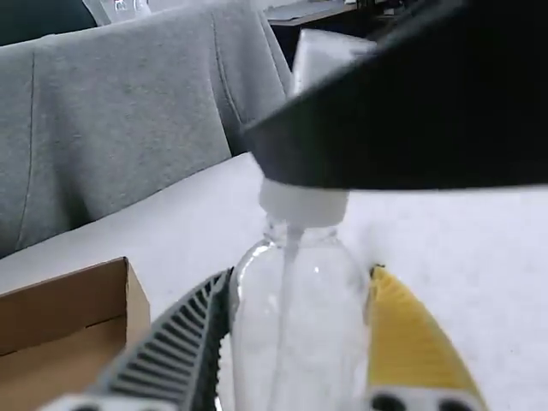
- Which has the lower depth value, the point at (180, 37) or the point at (330, 218)? Tell me briefly.
- Going with the point at (330, 218).
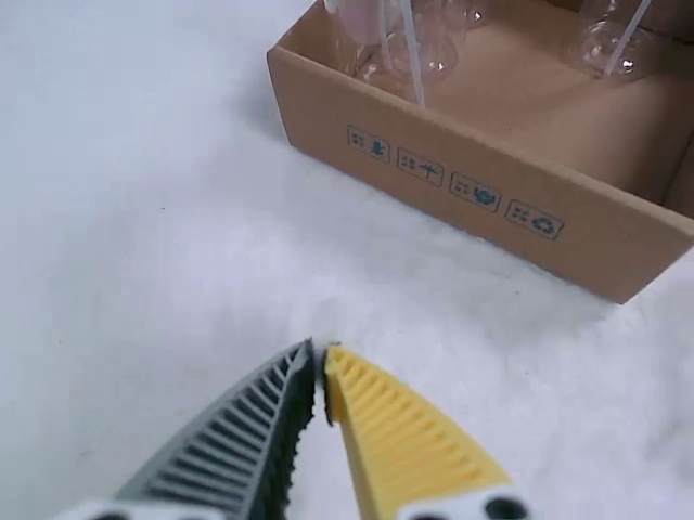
- Which has the lower depth value, the box wall located at (466, 190) or the point at (5, 168)? Tell me briefly.
- Going with the box wall located at (466, 190).
